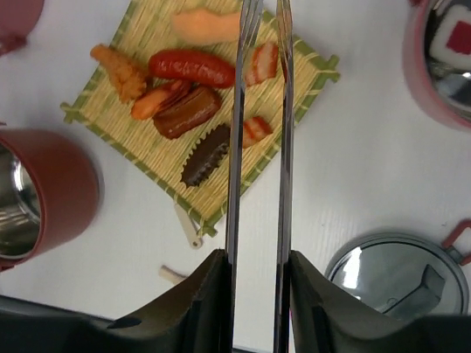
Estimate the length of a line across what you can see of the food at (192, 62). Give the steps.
Physical span ≈ 2.8 cm
Edge pixels: (190, 80), (195, 50)
Apparent span = √((195 − 190)² + (80 − 50)²) = 30 px
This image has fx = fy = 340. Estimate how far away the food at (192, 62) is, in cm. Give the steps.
Distance = focal length × physical span / apparent span = 340 × 2.8 / 30 = 31.7 cm
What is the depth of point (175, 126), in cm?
35.1
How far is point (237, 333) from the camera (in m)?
0.424
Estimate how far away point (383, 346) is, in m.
0.045
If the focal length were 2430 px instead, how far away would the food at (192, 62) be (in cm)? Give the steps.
Distance = focal length × physical span / apparent span = 2430 × 2.8 / 30 = 226.8 cm
